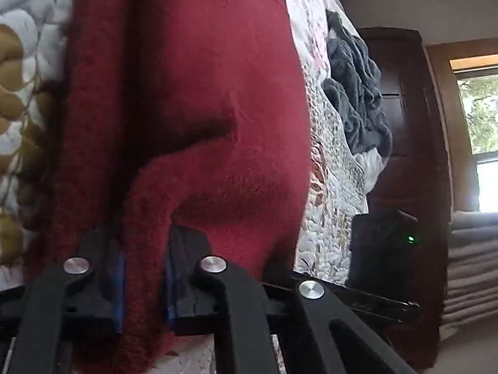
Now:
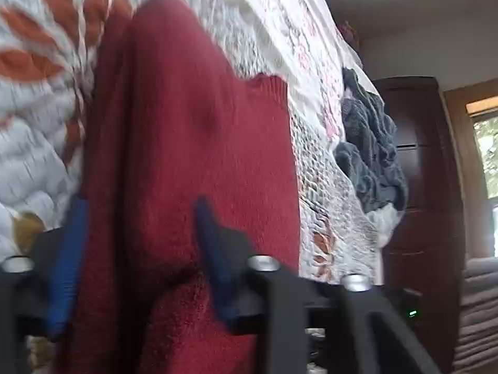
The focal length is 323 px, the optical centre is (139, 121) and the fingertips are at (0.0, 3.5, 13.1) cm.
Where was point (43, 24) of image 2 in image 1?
out of view
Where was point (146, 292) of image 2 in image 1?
[161, 141]
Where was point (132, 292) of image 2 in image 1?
[145, 139]
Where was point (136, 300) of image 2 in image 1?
[150, 146]
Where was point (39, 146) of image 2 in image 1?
out of view
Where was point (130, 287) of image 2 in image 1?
[142, 135]
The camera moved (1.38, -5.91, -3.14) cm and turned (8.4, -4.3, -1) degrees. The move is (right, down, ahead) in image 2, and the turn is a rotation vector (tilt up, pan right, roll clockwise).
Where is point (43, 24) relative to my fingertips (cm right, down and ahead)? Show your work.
In image 1: out of view, so can't triangulate
Depth by eye ≈ 16.6 cm
Right of the camera ≈ -5.3 cm
Down from the camera ≈ -5.3 cm
Offset = (right, down, depth) − fingertips = (-5.3, -5.3, 16.6) − (0.0, 3.5, 13.1) = (-5.3, -8.8, 3.5) cm
Between the fingers? no
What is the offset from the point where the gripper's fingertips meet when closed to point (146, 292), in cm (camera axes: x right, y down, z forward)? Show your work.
In image 1: (161, 141)
Lens distortion: too large to triangulate
Depth by eye ≈ 14.3 cm
Right of the camera ≈ 0.3 cm
Down from the camera ≈ 8.4 cm
Offset = (right, down, depth) − fingertips = (0.3, 8.4, 14.3) − (0.0, 3.5, 13.1) = (0.3, 4.9, 1.2) cm
Between the fingers? no
